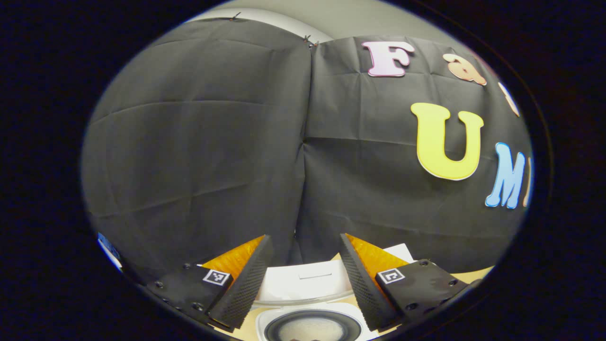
Q: Please verify whether the lens is less than 20 cm from the point at (373, 66). True or false?
A: False
Q: Please verify whether the lens is less than 100 cm from the point at (341, 227). True or false?
A: True
Q: Please verify whether the lens is less than 30 cm from the point at (350, 164). True or false?
A: False
